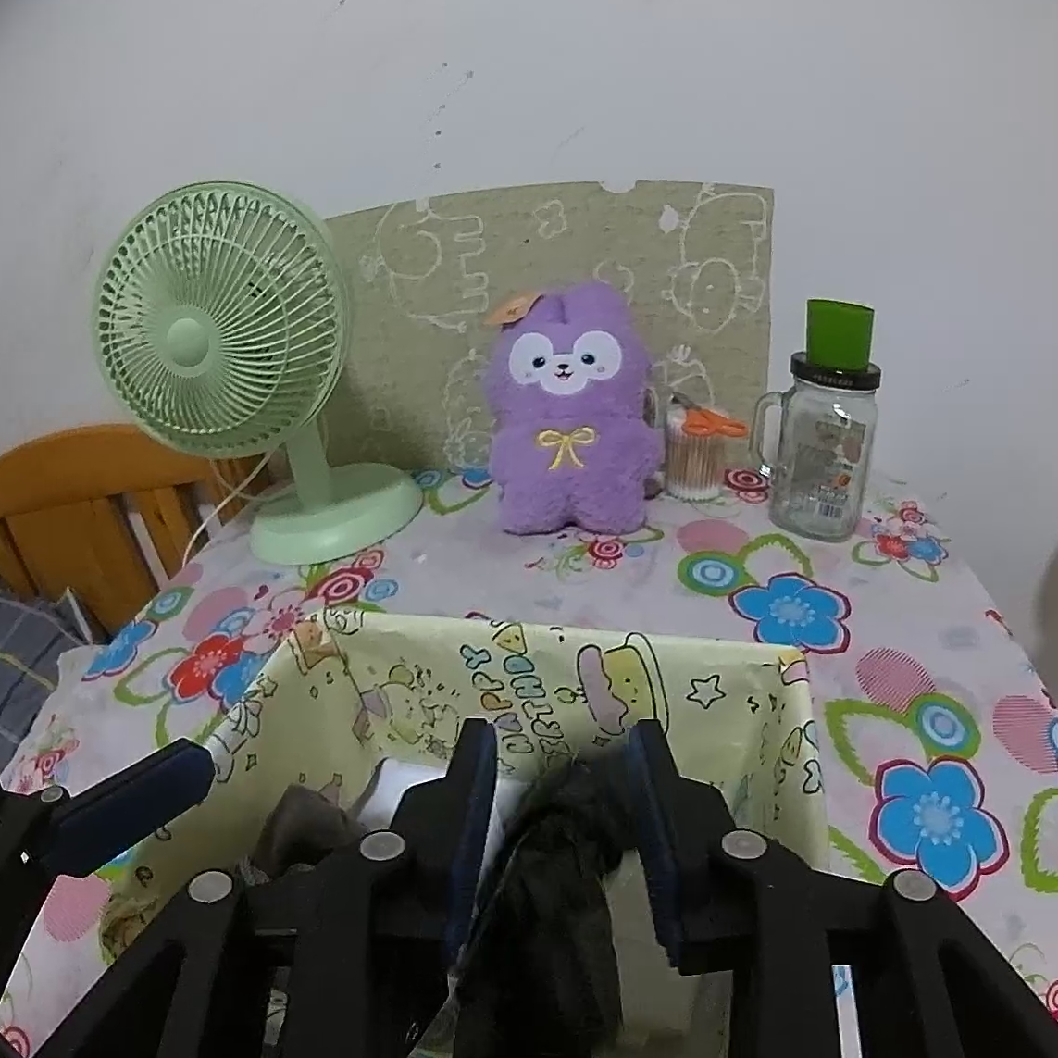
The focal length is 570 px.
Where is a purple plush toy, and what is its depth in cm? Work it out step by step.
Location: (576, 454)
Endpoints: (496, 416), (643, 405)
Size in the image = √((643 - 496)² + (416 - 405)²) = 147 px
True size ≈ 11.8 cm
Distance from the camera = focal length · true size / size in the image = 570 · 11.8 / 147 = 45.8 cm
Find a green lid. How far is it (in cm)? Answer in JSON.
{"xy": [839, 329], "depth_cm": 33.9}
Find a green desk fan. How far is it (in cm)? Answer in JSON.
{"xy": [221, 299], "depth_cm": 28.8}
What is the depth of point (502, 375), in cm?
44.3
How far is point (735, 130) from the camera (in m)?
0.358
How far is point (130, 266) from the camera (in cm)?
26.4
